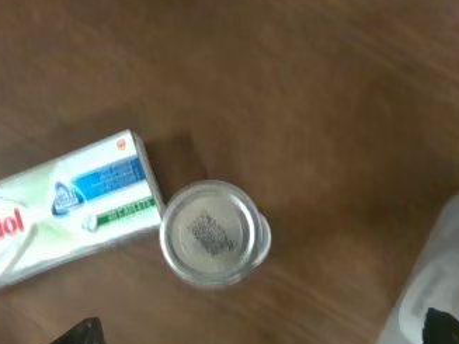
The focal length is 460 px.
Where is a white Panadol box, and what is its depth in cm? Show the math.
Position in the image: (14, 228)
Edges: (22, 173), (57, 263)
Apparent span = √((57 − 22)² + (263 − 173)²) = 97 px
Actual span ≈ 5.0 cm
Depth = focal length × actual span / apparent span = 460 × 5.0 / 97 = 23.7 cm
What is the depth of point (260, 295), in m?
0.251
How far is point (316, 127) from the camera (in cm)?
26.3
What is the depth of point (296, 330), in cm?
24.8
